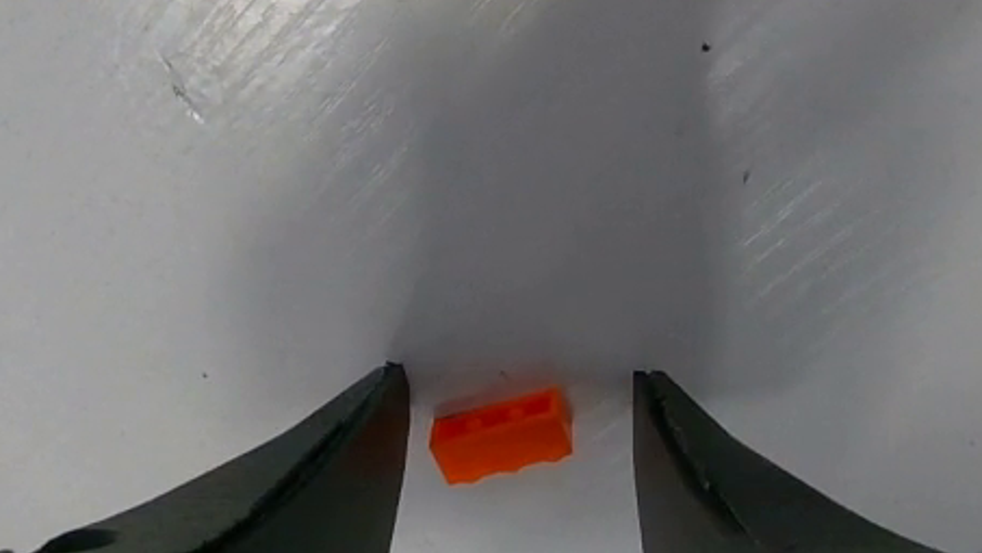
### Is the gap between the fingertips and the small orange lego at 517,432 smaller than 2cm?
yes

